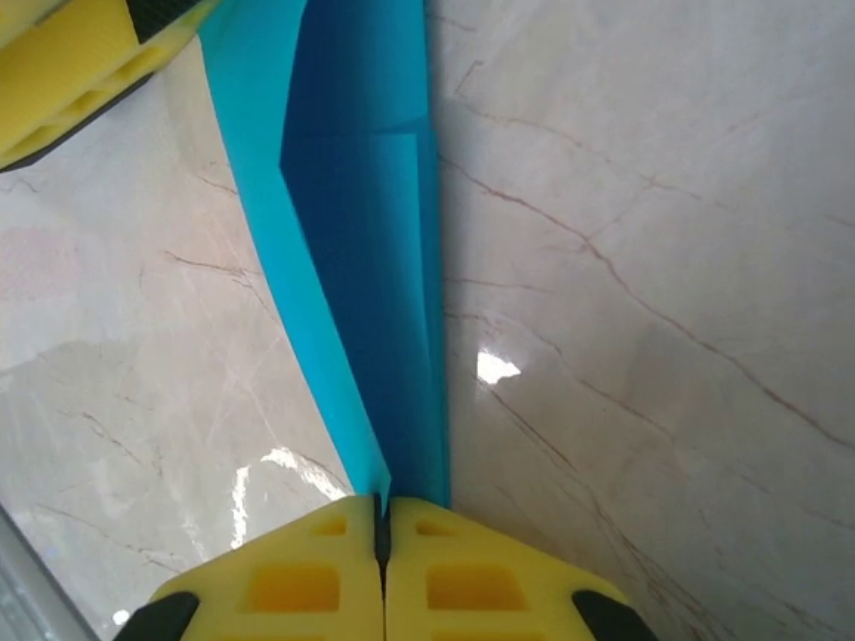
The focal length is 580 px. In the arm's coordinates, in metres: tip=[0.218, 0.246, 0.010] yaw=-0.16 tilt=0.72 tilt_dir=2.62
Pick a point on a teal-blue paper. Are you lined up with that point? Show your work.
Teal-blue paper: pixel (314, 48)
Going straight down, the gripper lands at: (397, 519)
Error right in the image ≈ -0.012 m
Error up in the image ≈ 0.073 m
Image right, in the arm's axes = (cos(yaw), sin(yaw)) = (cos(-0.16), sin(-0.16)) = (0.987, -0.159)
Image up, in the arm's axes = (-sin(yaw), cos(yaw)) = (0.159, 0.987)
Move = error right · image right + error up · image up = -0.012 · (0.987, -0.159) + 0.073 · (0.159, 0.987) = (0.000, 0.074) m
Goal = tip + move = (0.218, 0.246) + (0.000, 0.074) = (0.218, 0.320) m
Distance to move = √(0.000² + 0.074²) = 0.074 m
Lined up (within 0.02 m)? 0.074 ≥ 0.02, so no
